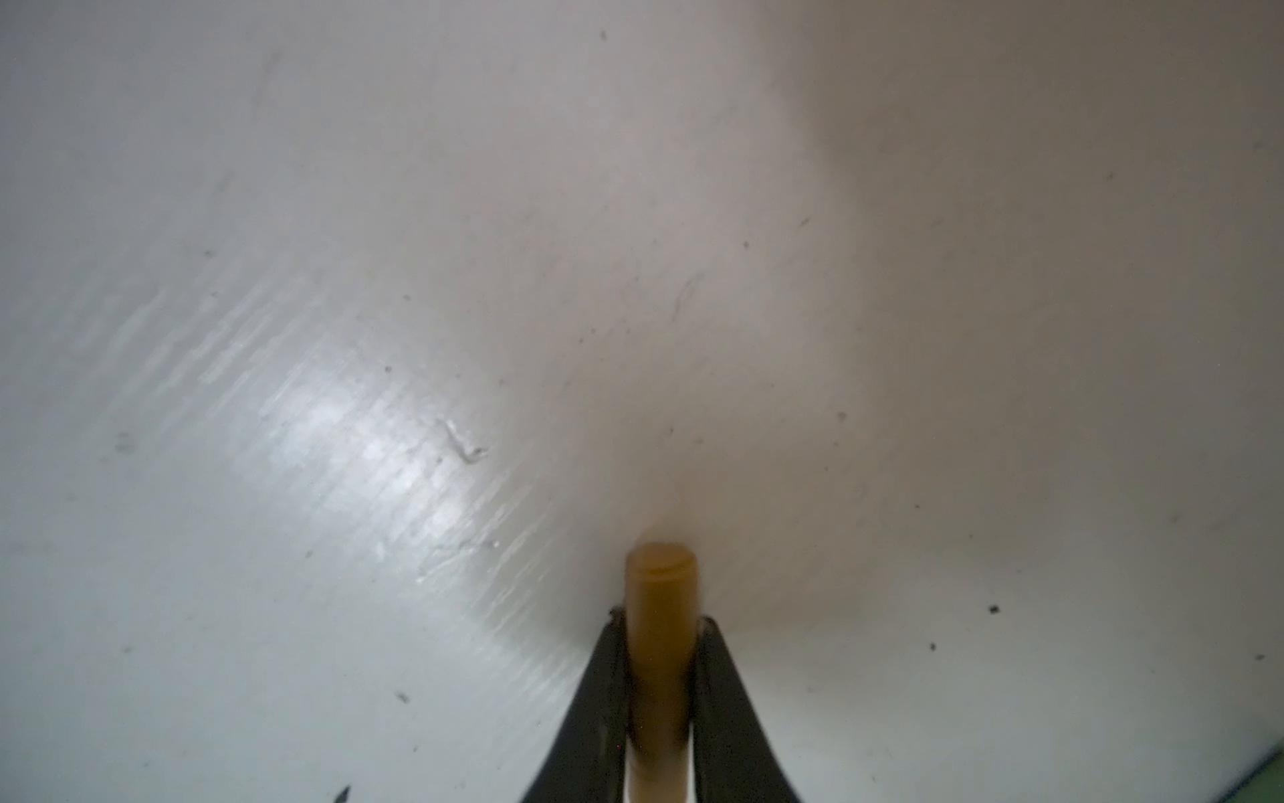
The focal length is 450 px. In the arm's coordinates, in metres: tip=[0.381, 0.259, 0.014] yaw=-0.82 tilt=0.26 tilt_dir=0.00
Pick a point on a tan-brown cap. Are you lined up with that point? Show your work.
Tan-brown cap: at (659, 591)
Going straight down, the gripper lands at: (650, 636)
Error right in the image ≈ 0.000 m
Error up in the image ≈ 0.019 m
Image right, in the arm's axes = (cos(yaw), sin(yaw)) = (cos(-0.82), sin(-0.82)) = (0.682, -0.731)
Image up, in the arm's axes = (-sin(yaw), cos(yaw)) = (0.731, 0.682)
Move = error right · image right + error up · image up = 0.000 · (0.682, -0.731) + 0.019 · (0.731, 0.682) = (0.014, 0.013) m
New position = tip + move = (0.381, 0.259) + (0.014, 0.013) = (0.395, 0.272) m
Distance to move = √(0.014² + 0.013²) = 0.019 m
Lined up (within 0.02 m)? 0.019 < 0.02, so yes
